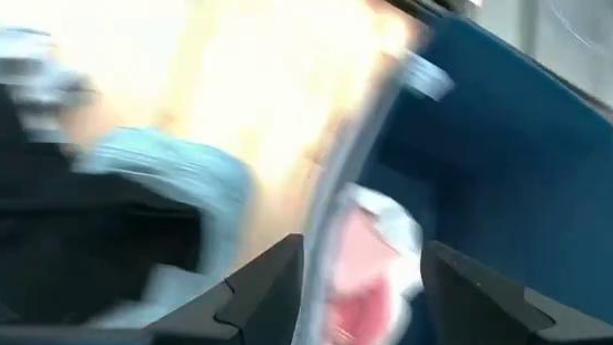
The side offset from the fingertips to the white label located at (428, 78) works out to 8.8 centimetres right.
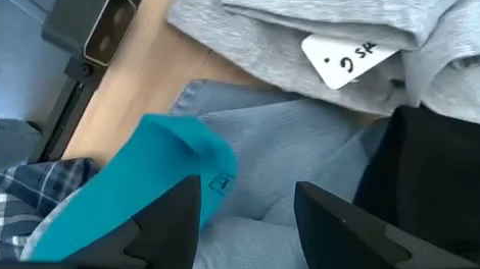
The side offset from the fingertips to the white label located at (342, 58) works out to 6.1 centimetres right.
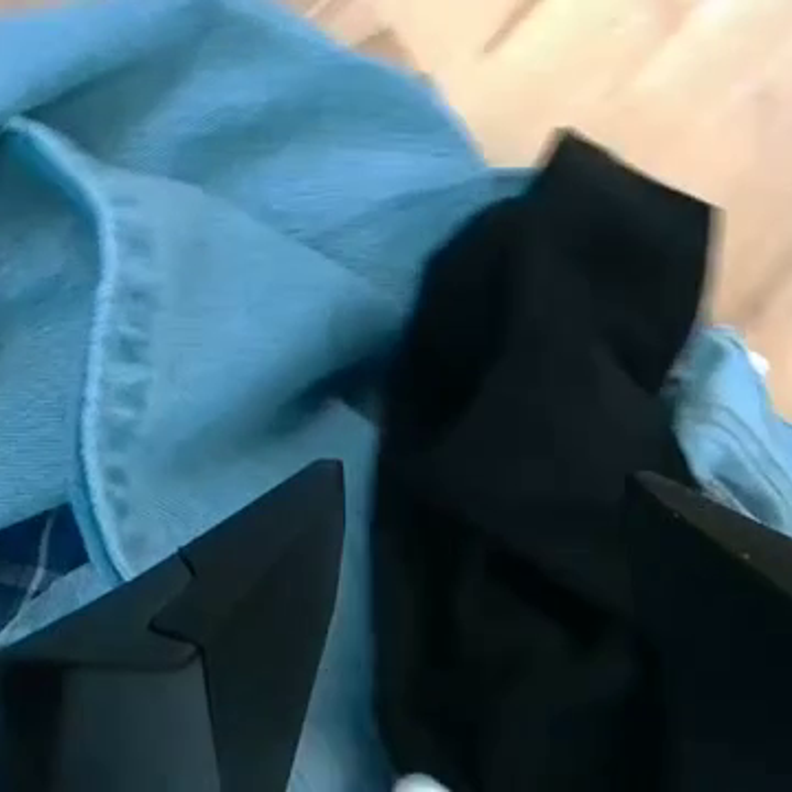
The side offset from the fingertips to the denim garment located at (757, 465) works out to 11.0 centimetres right.
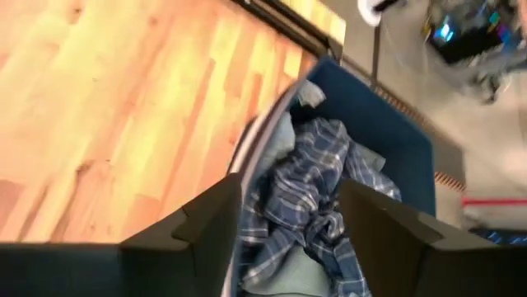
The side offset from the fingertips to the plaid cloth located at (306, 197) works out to 4.2 centimetres right.
